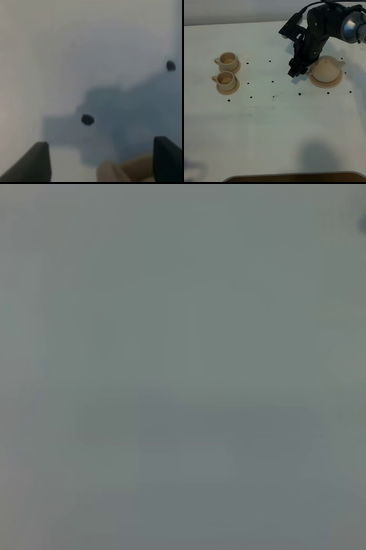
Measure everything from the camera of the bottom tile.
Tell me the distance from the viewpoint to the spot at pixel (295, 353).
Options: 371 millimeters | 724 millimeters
371 millimeters
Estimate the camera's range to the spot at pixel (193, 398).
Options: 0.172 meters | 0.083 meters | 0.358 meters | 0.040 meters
0.358 meters
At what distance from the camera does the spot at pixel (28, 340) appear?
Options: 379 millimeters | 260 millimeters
379 millimeters
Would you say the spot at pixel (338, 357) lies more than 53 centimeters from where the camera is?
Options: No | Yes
No
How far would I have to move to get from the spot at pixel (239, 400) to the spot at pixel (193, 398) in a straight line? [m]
0.020 meters.
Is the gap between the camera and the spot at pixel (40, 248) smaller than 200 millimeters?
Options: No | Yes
No
